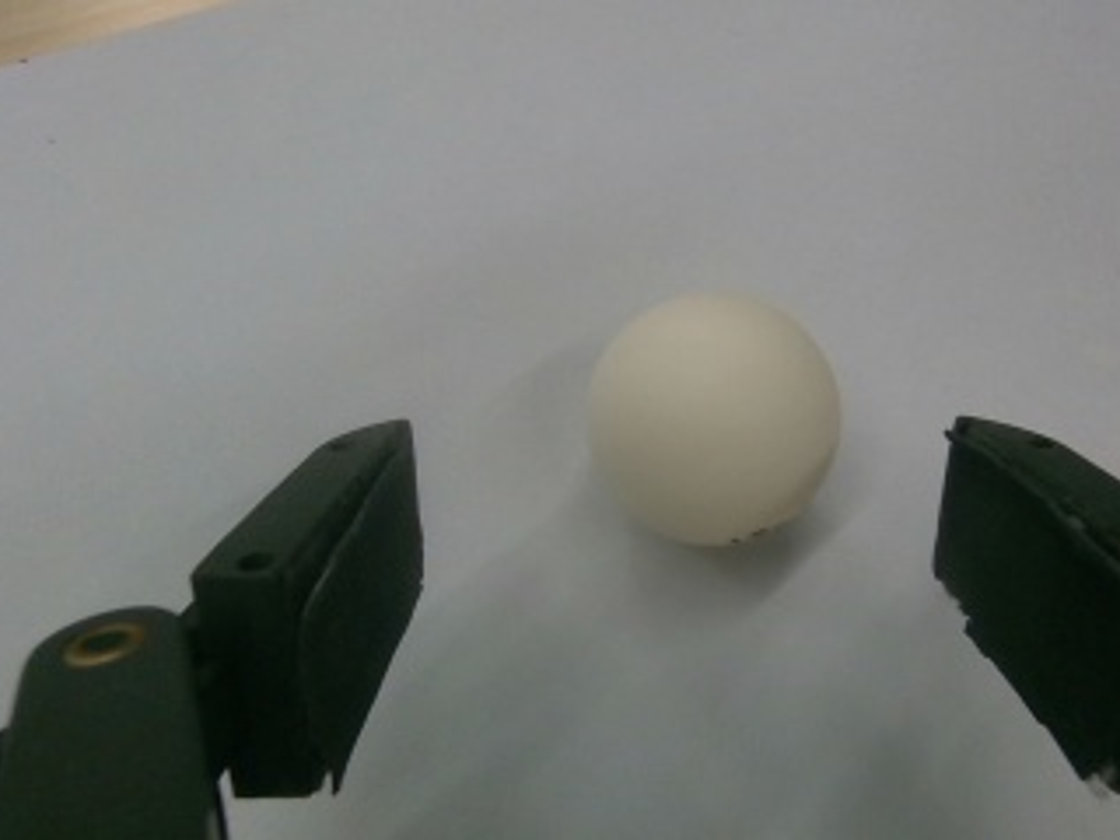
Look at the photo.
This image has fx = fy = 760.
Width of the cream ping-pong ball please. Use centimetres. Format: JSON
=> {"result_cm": 3.7}
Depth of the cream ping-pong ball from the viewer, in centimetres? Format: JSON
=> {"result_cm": 10.7}
